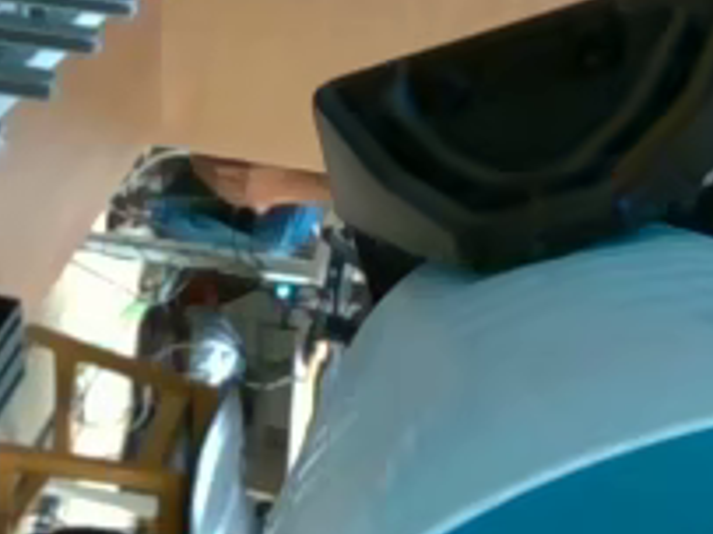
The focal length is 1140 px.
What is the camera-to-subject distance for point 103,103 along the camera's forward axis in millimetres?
812

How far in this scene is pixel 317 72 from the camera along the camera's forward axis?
0.92 meters

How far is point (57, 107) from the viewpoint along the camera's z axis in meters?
0.71

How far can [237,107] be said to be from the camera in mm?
951
